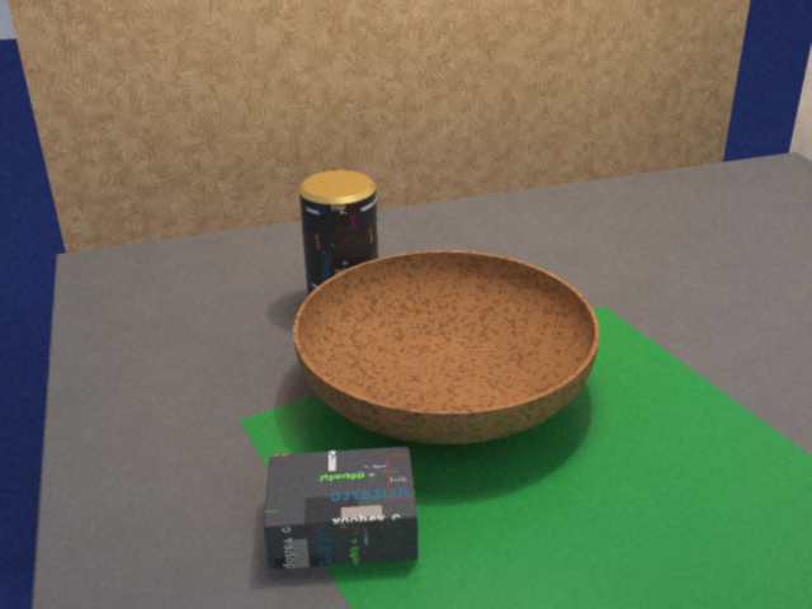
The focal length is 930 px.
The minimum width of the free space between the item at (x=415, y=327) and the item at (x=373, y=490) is 1.0 cm.
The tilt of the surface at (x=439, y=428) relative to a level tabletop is 80°.
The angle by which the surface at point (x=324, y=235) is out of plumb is 0°.
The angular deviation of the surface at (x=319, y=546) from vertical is 0°.
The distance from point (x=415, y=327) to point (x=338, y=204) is 12.6 cm.
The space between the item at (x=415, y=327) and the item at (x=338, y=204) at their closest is 0.7 cm.
